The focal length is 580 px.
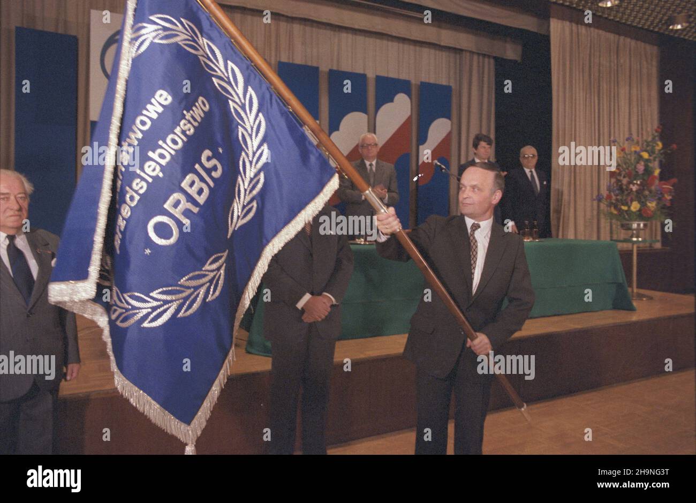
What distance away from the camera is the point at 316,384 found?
8.41 feet

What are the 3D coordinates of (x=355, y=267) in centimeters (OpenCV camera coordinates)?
(5, 10, 369)

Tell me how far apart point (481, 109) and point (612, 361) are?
4.48m

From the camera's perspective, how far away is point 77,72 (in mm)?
5160

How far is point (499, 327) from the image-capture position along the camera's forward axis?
2.21 m

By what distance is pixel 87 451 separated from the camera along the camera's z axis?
2516 mm

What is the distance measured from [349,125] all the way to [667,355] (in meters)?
3.97

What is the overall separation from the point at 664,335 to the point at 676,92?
5.15m

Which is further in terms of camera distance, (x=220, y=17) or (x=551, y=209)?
(x=551, y=209)

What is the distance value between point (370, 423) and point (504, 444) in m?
0.77

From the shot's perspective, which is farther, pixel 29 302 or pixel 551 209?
pixel 551 209

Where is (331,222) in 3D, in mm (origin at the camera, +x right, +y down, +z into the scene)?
(-76, -132, 2588)

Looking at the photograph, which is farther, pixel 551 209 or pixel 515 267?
pixel 551 209

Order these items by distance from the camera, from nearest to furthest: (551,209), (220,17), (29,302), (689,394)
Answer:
(220,17) < (29,302) < (689,394) < (551,209)

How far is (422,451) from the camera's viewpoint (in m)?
2.24

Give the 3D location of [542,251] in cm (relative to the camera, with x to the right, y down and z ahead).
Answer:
(151, 0, 449)

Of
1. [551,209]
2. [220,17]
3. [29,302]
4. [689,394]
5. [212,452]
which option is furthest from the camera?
[551,209]

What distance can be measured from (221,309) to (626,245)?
22.4ft

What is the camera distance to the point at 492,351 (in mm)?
2170

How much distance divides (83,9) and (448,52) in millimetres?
4400

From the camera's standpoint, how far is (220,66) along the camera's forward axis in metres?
1.75

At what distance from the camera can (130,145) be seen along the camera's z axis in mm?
1614

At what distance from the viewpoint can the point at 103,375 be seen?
2.88m
